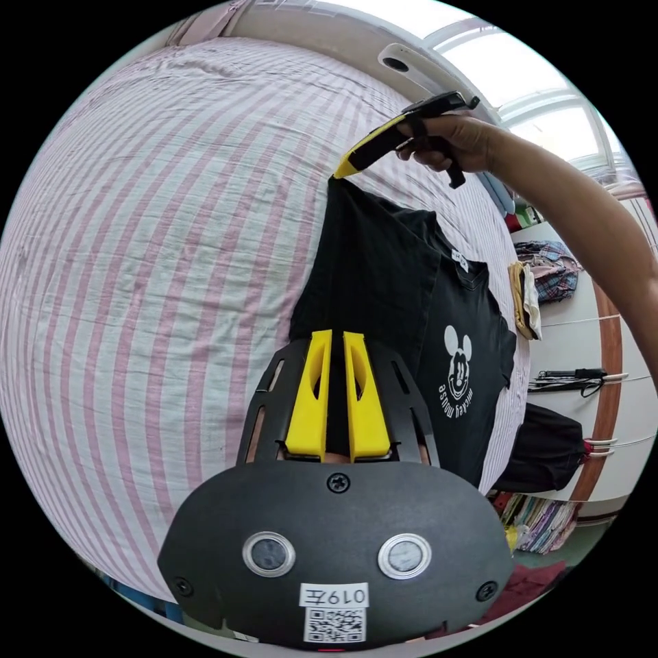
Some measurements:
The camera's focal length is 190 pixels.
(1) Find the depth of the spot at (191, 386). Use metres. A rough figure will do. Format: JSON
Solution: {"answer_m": 0.16}
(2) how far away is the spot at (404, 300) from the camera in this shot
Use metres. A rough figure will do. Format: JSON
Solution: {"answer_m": 0.29}
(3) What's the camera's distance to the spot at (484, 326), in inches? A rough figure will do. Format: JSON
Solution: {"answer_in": 18}
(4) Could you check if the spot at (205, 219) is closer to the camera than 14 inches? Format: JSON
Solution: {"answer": true}
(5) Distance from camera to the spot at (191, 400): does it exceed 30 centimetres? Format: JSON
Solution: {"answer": false}
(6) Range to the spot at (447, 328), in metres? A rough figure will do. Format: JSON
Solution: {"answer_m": 0.34}
